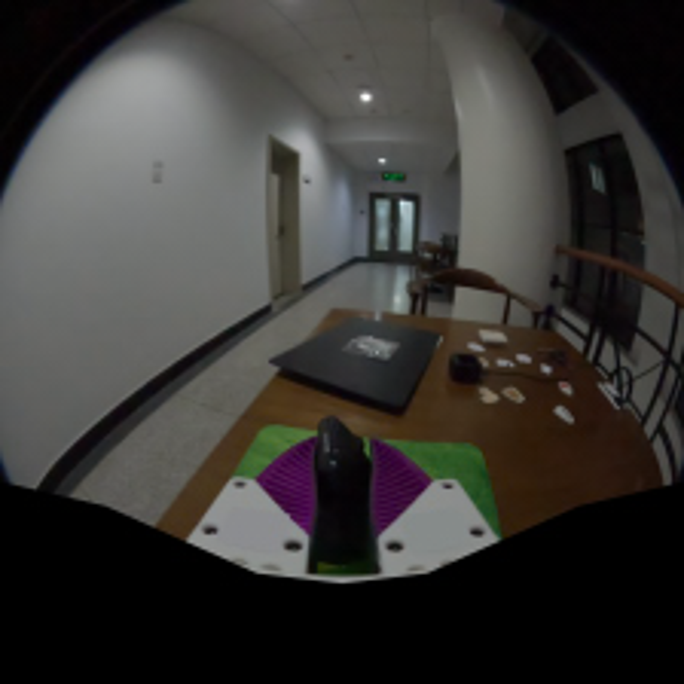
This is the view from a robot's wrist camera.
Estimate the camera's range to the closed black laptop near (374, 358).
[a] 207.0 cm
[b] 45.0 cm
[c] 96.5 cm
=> b
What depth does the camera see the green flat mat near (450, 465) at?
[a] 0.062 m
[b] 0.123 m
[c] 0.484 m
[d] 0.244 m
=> d
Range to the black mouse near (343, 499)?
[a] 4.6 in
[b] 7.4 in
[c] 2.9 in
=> a
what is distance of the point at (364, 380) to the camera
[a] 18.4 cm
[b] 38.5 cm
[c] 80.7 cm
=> b
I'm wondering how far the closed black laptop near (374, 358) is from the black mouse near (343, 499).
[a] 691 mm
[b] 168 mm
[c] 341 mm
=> c
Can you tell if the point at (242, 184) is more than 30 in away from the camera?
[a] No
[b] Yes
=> b
